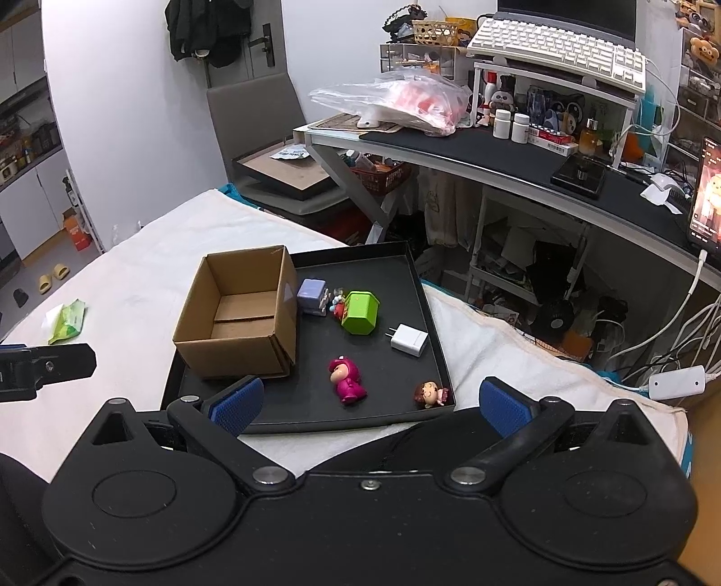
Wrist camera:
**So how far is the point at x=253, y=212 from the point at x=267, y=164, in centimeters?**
About 28.3 centimeters.

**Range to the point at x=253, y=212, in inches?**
About 31.8 inches.

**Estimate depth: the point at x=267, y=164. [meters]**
About 0.993 meters.

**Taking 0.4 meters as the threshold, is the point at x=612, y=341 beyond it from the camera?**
Yes.

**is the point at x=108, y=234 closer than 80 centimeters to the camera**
No.

